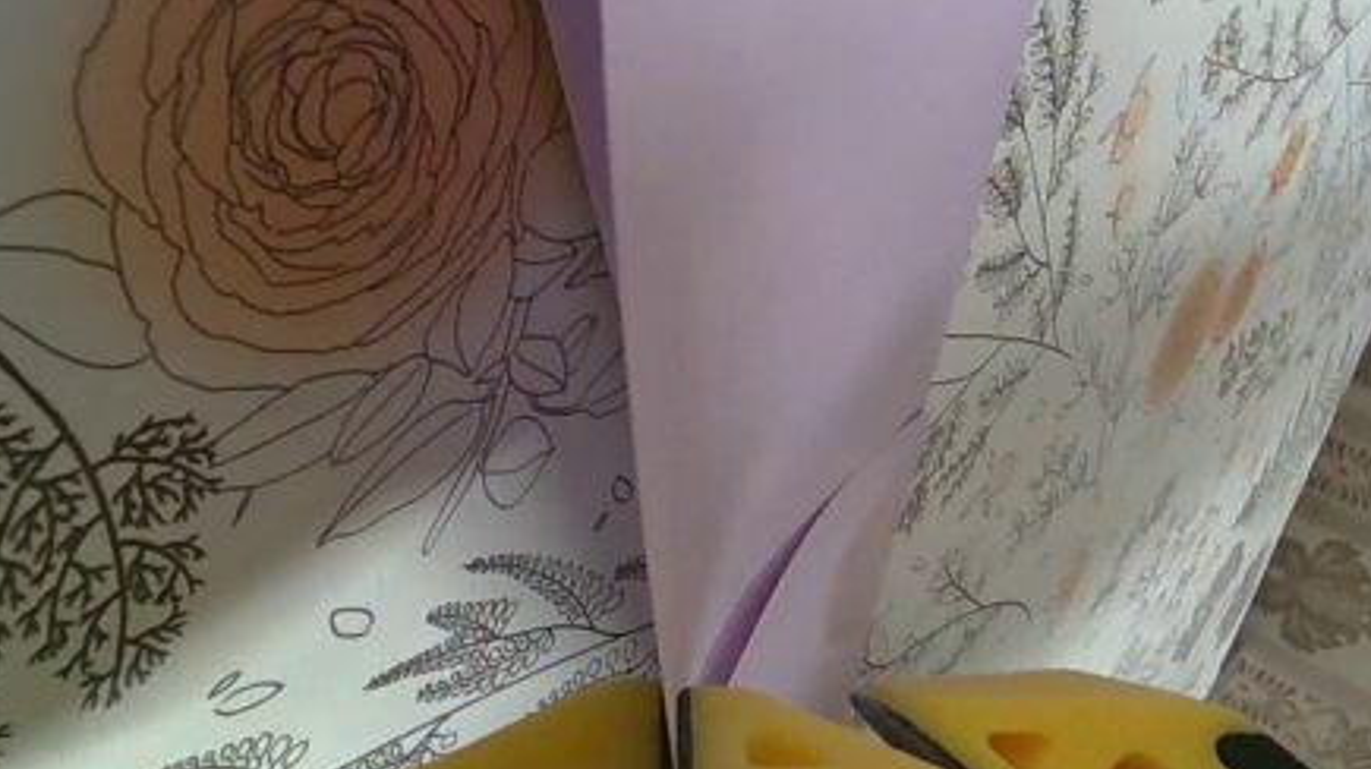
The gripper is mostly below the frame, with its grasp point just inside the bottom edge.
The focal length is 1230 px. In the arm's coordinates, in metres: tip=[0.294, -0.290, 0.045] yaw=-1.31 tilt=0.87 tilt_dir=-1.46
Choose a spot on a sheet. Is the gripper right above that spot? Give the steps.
Sheet: at (798, 14)
Spot straight below the gripper: (417, 566)
Gap right in the picture ≈ 0.043 m
Gap up in the picture ≈ 0.041 m
Picture right, in the arm's axes = (cos(yaw), sin(yaw)) = (cos(-1.31), sin(-1.31)) = (0.258, -0.966)
Picture up, in the arm's axes = (-sin(yaw), cos(yaw)) = (0.966, 0.258)
Move = gap right × picture right + gap up × picture up = 0.043 × (0.258, -0.966) + 0.041 × (0.966, 0.258) = (0.051, -0.031) m
Target = tip + move = (0.294, -0.290) + (0.051, -0.031) = (0.345, -0.321) m
Distance to move = √(0.051² + (-0.031)²) = 0.060 m
Lined up (within 0.02 m)? 0.060 ≥ 0.02, so no
